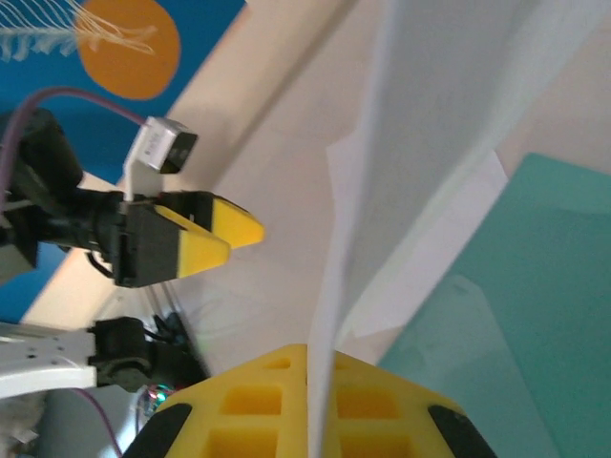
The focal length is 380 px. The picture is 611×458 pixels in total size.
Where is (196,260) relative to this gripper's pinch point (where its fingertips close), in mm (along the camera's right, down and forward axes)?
(-78, -11, 174)

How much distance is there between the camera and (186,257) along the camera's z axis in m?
0.27

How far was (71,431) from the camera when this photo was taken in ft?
2.31

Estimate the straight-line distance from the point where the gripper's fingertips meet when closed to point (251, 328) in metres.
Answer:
0.47

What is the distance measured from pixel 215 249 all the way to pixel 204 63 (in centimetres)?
52.9

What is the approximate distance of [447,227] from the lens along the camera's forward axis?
42.0 cm

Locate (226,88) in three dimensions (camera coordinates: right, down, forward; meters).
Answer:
(-0.150, -0.274, 0.727)

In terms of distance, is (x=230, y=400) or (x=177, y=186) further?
(x=177, y=186)

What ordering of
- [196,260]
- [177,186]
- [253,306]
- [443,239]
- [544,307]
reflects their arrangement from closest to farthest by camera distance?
[196,260] → [544,307] → [443,239] → [253,306] → [177,186]

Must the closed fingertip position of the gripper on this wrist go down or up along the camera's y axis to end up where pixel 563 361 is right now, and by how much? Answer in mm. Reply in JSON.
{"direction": "down", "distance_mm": 77}

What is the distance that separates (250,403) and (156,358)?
1.710 feet

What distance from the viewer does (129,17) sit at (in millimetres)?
583

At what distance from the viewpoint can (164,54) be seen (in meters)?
0.64

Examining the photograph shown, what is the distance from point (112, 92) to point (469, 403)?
676 mm

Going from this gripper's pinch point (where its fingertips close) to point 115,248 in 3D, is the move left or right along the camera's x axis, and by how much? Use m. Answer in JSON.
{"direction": "left", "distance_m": 0.141}

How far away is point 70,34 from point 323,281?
0.52m

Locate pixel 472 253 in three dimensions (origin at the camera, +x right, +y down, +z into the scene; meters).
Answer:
(0.177, 0.025, 0.393)

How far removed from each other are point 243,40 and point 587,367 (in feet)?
2.29

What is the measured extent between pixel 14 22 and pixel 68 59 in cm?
7.1

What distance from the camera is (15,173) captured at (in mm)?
282

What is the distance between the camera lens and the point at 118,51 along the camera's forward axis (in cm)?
59.9

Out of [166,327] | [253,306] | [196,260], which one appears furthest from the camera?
[166,327]

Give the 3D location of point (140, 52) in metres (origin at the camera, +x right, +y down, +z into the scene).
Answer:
(-0.270, -0.292, 0.617)

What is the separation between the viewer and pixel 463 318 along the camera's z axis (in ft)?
1.22

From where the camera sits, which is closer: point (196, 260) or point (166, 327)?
point (196, 260)

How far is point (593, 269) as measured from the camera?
324 millimetres

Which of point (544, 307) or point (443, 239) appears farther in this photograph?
point (443, 239)
